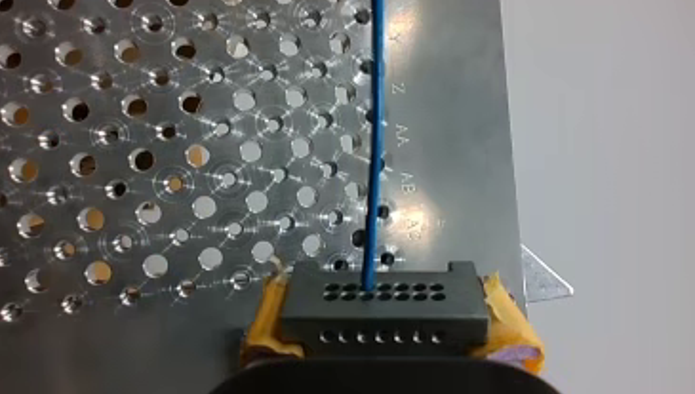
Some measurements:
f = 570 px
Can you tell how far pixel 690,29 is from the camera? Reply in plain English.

29 cm from the camera.

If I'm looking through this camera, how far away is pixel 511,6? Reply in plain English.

Around 27 cm.

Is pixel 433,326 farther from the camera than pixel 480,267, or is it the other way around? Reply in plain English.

It's pixel 480,267.

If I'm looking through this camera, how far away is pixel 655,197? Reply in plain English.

Roughly 29 cm from the viewpoint.

